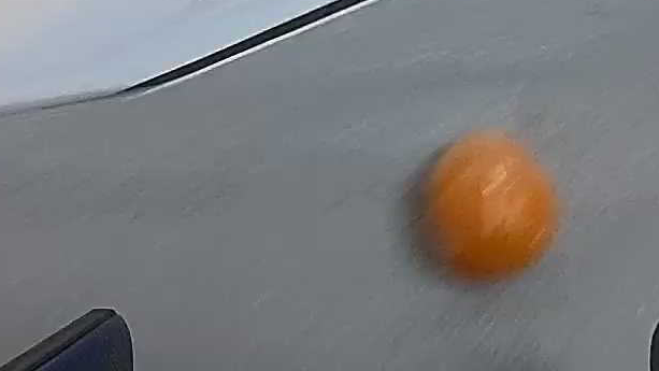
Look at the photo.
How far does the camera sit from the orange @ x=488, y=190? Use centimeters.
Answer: 20.5 centimeters
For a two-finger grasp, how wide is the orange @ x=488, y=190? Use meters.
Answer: 0.035 meters
